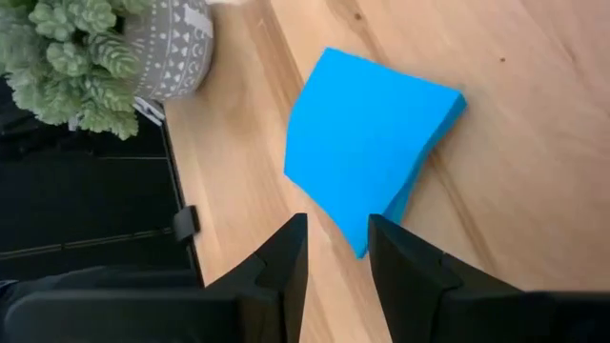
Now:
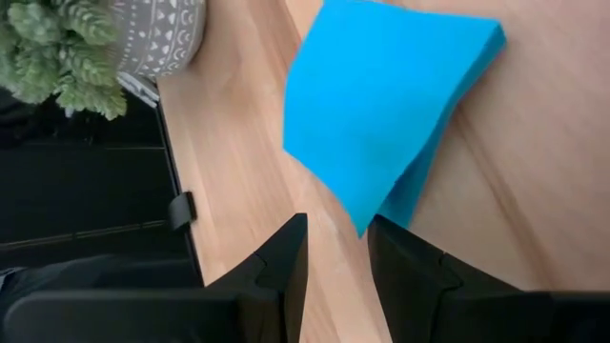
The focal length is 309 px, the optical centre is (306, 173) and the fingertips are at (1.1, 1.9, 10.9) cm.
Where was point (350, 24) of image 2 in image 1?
[346, 73]
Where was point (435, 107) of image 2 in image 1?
[411, 153]
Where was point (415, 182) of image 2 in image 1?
[398, 208]
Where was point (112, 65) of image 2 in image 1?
[130, 92]
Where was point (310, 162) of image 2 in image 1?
[310, 189]
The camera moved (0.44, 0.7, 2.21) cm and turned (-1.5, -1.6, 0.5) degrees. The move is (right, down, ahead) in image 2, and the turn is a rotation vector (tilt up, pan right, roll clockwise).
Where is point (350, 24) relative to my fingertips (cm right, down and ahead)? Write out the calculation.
Match in image 1: (346, 73)
Lens distortion: small
Without the rotation = (346, 73) rotated by (1.5, 1.6, -0.5) degrees = (354, 63)
Disparity in y = 63 − 24 = 39 px
Pixels from centre = 63 − 173 = -110 px
Depth = (focal length × move down − pixels from centre × move ahead) / disparity = (309 × 0.7 − (-110) × 2.21) / 39 = (216.3 − (-243.1)) / 39 = 459.4 / 39 = 11.8 cm
Right of the camera = (x − centre x) × depth / focal length = (350 − 306) × 11.8 / 309 = 1.7 cm
Down from the camera = (y − centre y) × depth / focal length = (24 − 173) × 11.8 / 309 = -5.7 cm
From the fingertips = (right, down, depth) − fingertips = (1.7, -5.7, 11.8) − (1.1, 1.9, 10.9) = (0.6, -7.6, 0.9) cm
Is that point where the fingertips would close? no
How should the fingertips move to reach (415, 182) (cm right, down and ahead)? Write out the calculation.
Match in image 1: (398, 208)
Lens distortion: small
Without the rotation = (398, 208) rotated by (1.5, 1.6, -0.5) degrees = (407, 199)
Disparity in y = 199 − 182 = 17 px
Pixels from centre = 199 − 173 = 26 px
Depth = (focal length × move down − pixels from centre × move ahead) / disparity = (309 × 0.7 − 26 × 2.21) / 17 = (216.3 − 57.46) / 17 = 158.84 / 17 = 9.3 cm
Right of the camera = (x − centre x) × depth / focal length = (415 − 306) × 9.3 / 309 = 3.3 cm
Down from the camera = (y − centre y) × depth / focal length = (182 − 173) × 9.3 / 309 = 0.3 cm
From the fingertips = (right, down, depth) − fingertips = (3.3, 0.3, 9.3) − (1.1, 1.9, 10.9) = (2.2, -1.6, -1.6) cm
Is that point where the fingertips would close? no
